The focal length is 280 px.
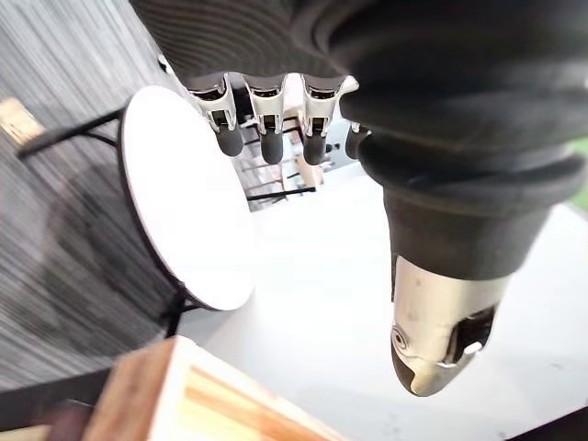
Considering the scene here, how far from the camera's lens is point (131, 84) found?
1.198m

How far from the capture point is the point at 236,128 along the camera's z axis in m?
0.165

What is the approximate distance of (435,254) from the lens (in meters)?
0.071

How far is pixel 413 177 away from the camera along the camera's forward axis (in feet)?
0.197

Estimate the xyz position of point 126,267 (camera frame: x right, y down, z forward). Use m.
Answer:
(-0.574, 0.125, 0.909)

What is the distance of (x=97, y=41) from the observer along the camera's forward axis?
1.070 metres

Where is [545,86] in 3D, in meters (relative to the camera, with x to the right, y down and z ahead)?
(0.040, -0.023, 0.045)

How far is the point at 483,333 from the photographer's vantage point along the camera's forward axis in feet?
0.273

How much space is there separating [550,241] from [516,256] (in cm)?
80.6

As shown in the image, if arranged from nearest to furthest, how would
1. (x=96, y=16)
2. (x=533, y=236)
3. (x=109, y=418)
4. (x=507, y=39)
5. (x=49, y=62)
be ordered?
(x=507, y=39)
(x=533, y=236)
(x=109, y=418)
(x=49, y=62)
(x=96, y=16)

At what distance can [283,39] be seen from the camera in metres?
0.072

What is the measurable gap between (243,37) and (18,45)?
1125 millimetres

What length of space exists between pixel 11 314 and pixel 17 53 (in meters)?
0.700

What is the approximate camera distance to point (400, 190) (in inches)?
2.51

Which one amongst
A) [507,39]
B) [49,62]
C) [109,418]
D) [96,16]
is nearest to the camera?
[507,39]

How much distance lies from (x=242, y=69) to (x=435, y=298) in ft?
0.295

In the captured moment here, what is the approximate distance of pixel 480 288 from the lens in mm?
72

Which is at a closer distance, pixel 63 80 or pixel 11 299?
pixel 11 299

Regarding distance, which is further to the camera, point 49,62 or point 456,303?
point 49,62

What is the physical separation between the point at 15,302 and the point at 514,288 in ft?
3.594

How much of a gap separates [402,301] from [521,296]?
0.663 meters

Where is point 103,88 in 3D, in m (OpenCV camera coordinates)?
(-0.739, -0.524, 1.032)

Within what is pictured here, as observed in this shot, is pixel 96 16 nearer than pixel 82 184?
No
